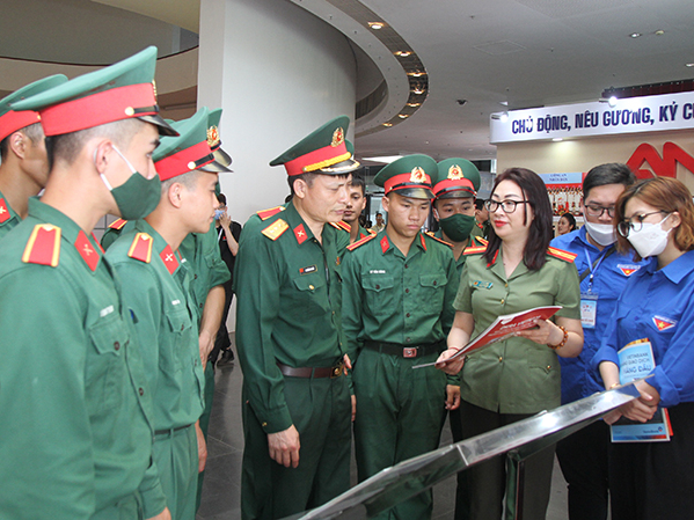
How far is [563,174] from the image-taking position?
8.38m

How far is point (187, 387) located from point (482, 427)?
127 cm

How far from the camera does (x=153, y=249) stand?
1.54 metres

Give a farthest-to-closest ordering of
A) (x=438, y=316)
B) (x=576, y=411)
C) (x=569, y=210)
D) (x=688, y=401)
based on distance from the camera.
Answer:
1. (x=569, y=210)
2. (x=438, y=316)
3. (x=688, y=401)
4. (x=576, y=411)

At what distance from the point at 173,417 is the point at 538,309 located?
44.0 inches

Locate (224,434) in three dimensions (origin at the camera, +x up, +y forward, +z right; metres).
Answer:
(-1.26, 3.90, -0.89)

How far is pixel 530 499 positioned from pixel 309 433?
819mm

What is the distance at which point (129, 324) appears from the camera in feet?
3.92

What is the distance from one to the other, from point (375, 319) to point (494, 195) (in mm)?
762

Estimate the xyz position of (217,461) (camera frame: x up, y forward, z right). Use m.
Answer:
(-1.29, 3.45, -0.83)

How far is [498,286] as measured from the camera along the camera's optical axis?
2.21m

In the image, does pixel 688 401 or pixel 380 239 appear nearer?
pixel 688 401

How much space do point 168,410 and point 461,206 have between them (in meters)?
2.36

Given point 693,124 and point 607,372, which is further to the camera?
point 693,124

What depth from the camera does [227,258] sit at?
214 inches

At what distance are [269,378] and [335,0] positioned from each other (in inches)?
236

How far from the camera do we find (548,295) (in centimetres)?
214

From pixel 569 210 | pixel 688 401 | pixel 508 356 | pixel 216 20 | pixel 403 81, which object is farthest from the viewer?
pixel 403 81

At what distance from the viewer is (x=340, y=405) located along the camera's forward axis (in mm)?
2221

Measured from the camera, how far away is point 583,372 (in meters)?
2.49

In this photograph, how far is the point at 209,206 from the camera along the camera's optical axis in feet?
5.84

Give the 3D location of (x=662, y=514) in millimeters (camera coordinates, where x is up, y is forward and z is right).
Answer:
(-831, 1811, 1026)

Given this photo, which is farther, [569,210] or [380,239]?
[569,210]
